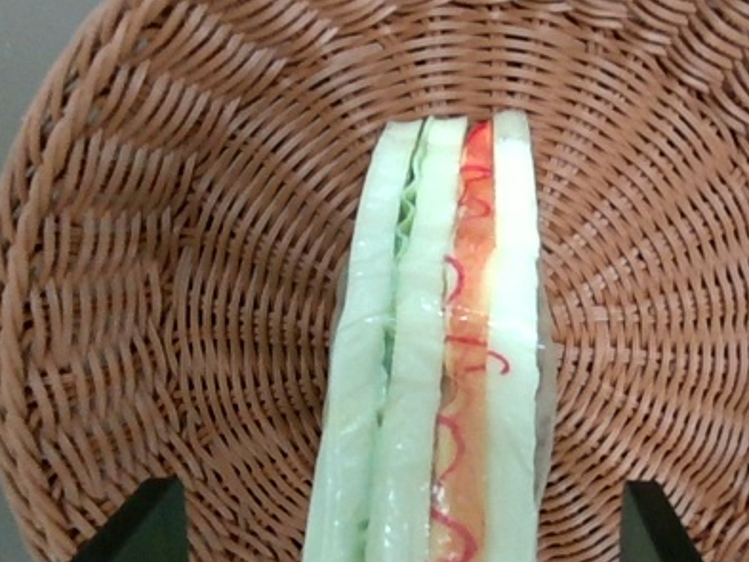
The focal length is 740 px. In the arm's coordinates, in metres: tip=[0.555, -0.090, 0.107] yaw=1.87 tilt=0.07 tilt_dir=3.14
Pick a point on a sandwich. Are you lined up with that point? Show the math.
Sandwich: at (431, 397)
Where the gripper would land: (409, 490)
Gap right in the image ≈ 0.005 m
Gap up in the image ≈ 0.018 m
Image right, in the arm's axes = (cos(yaw), sin(yaw)) = (cos(1.87), sin(1.87)) = (-0.295, 0.956)
Image up, in the arm's axes = (-sin(yaw), cos(yaw)) = (-0.956, -0.295)
Move = gap right × image right + gap up × image up = 0.005 × (-0.295, 0.956) + 0.018 × (-0.956, -0.295) = (-0.019, -0.001) m
Goal = tip + move = (0.555, -0.090) + (-0.019, -0.001) = (0.536, -0.091) m
Distance to move = √((-0.019)² + (-0.001)²) = 0.019 m
Lined up (within 0.02 m)? 0.019 < 0.02, so yes
